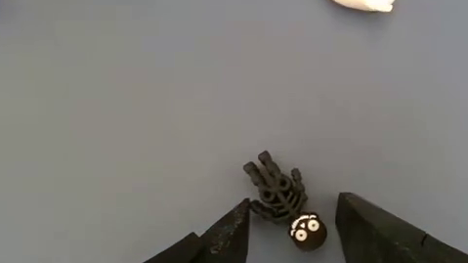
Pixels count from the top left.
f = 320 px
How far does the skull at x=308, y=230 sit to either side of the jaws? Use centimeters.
0.4 right
